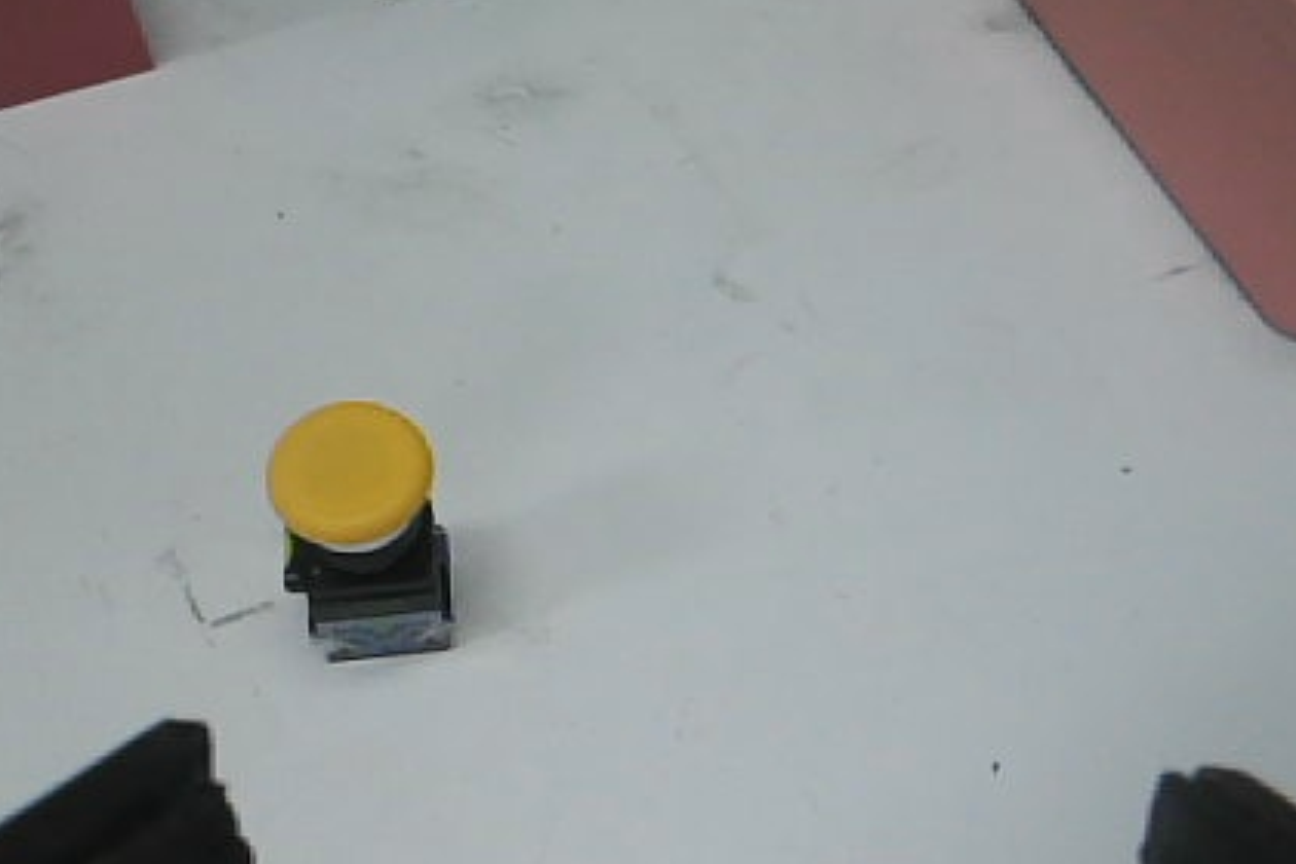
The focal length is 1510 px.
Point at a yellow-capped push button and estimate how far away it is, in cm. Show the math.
Location: (353, 464)
Opposite edges: (270, 476), (433, 476)
Size in the image = 433 − 270 = 163 px
Physical size ≈ 3.7 cm
Depth = focal length × physical size ÷ size in the image = 1510 × 3.7 ÷ 163 = 34.3 cm
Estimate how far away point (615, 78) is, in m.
0.520
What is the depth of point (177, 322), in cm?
45.7
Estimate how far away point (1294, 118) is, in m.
0.433
